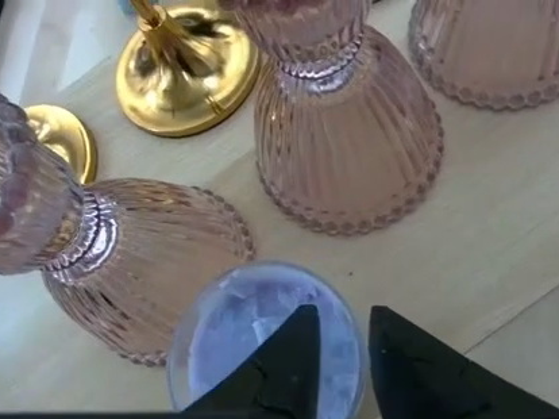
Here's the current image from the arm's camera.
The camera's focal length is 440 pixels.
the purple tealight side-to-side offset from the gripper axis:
2.6 cm left
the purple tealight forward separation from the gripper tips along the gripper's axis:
1.6 cm
